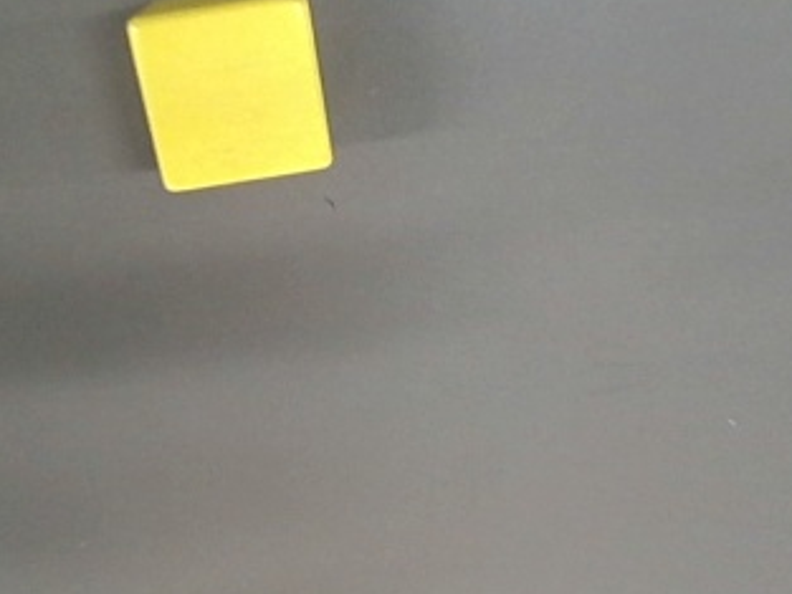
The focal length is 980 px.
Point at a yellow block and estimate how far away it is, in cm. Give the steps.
Position in the image: (228, 79)
Opposite edges: (146, 99), (316, 72)
Span in pixels = √((316 − 146)² + (99 − 72)²) = 172 px
True span ≈ 4.9 cm
Distance from the camera = focal length × true span / span in pixels = 980 × 4.9 / 172 = 27.9 cm
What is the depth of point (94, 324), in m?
0.356
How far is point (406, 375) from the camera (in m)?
0.376
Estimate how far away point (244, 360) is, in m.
0.368
